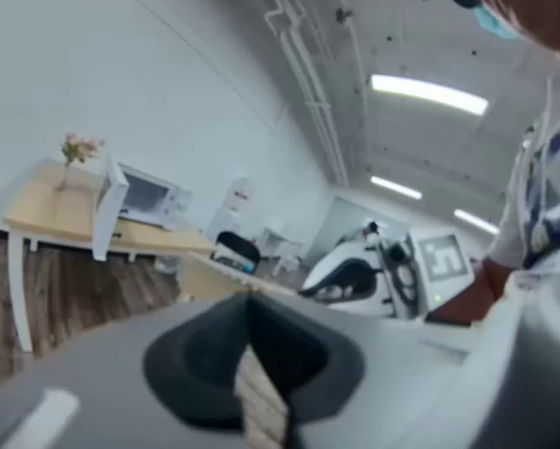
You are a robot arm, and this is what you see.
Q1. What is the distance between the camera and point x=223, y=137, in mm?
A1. 1853 mm.

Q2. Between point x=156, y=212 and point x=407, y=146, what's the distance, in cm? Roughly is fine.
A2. 487 cm.

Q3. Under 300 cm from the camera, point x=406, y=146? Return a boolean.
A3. False

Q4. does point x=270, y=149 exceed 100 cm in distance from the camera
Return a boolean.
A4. True

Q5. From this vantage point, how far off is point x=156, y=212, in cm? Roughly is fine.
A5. 80 cm.

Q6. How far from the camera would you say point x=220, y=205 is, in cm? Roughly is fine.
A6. 226 cm.

